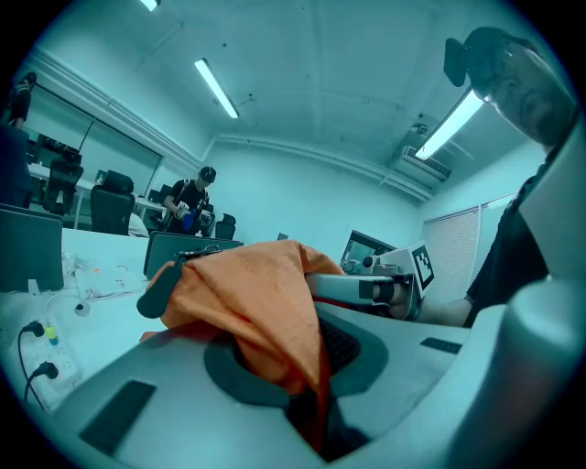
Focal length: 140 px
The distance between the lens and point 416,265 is 13.7 centimetres.
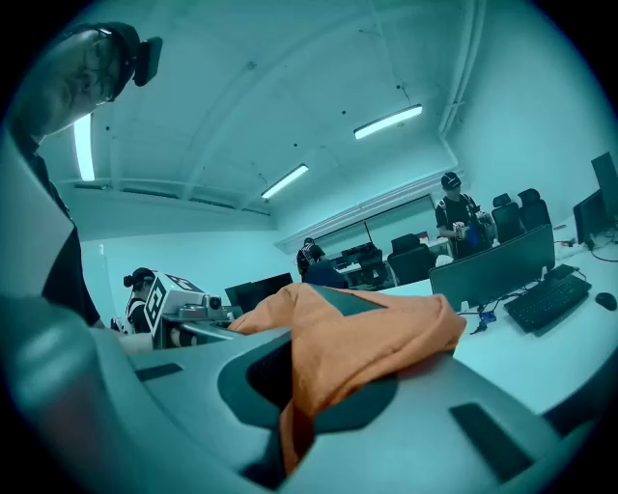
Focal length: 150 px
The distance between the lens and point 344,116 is 199.3 centimetres.
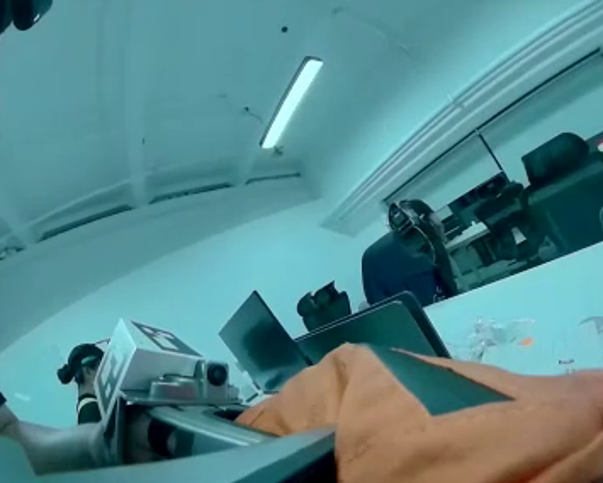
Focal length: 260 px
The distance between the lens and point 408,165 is 315.8 centimetres.
